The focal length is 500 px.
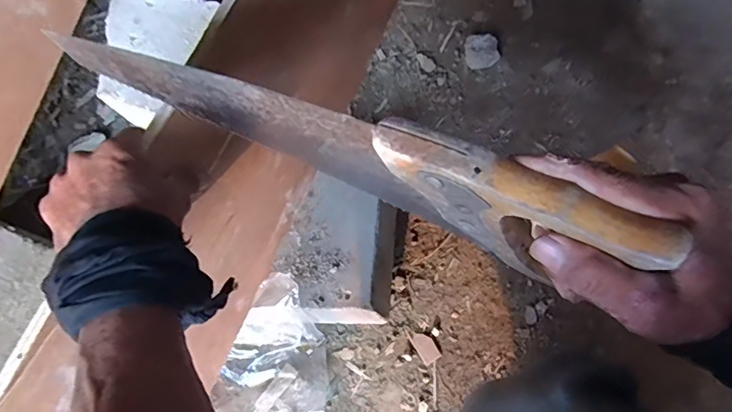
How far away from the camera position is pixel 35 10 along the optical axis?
742 millimetres

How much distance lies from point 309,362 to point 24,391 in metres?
0.375

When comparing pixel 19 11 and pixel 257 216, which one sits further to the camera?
pixel 19 11

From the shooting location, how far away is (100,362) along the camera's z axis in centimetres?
29.1

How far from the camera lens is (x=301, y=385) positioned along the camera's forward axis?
2.246 feet

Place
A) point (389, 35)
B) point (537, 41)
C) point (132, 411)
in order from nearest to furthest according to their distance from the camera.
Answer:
point (132, 411) → point (537, 41) → point (389, 35)

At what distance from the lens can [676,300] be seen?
228 millimetres

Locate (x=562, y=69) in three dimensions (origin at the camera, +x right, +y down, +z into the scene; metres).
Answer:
(0.298, -0.203, 0.743)

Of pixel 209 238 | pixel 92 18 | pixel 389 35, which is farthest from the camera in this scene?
pixel 92 18

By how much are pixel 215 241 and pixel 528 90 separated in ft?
1.669

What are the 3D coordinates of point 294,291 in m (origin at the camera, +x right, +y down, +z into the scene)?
(-0.083, 0.104, 0.599)

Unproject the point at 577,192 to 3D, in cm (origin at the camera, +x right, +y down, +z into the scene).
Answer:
(10.5, -0.7, 23.8)

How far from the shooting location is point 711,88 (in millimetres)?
629

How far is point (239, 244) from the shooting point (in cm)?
56.5

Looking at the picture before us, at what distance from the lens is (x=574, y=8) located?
76.8 cm

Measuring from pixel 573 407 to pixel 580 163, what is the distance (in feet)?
0.386

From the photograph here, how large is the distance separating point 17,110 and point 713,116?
3.066 ft

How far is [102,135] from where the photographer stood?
2.935 ft

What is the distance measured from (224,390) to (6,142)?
1.477 feet

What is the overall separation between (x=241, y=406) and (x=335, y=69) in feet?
1.572

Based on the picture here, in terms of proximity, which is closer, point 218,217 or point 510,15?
point 218,217

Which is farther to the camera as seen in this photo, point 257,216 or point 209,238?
point 257,216

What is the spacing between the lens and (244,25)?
489mm
